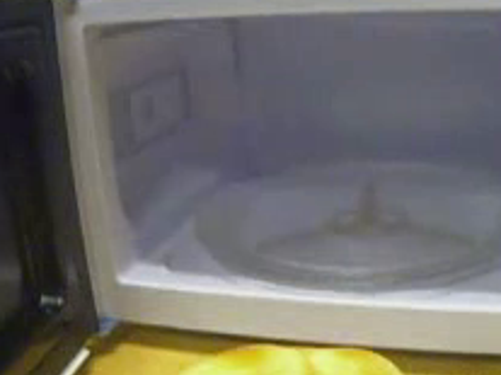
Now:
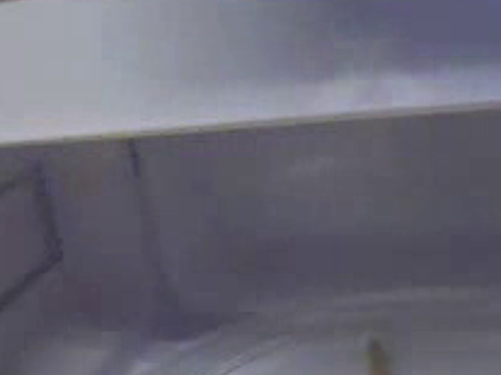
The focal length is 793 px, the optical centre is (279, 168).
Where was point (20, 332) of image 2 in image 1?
[174, 141]
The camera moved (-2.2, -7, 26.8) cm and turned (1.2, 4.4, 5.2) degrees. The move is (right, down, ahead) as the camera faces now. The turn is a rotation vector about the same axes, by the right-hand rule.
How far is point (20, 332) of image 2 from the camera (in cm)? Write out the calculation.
In image 1: (174, 141)
Lens distortion: too large to triangulate
Depth ~ 27.2 cm
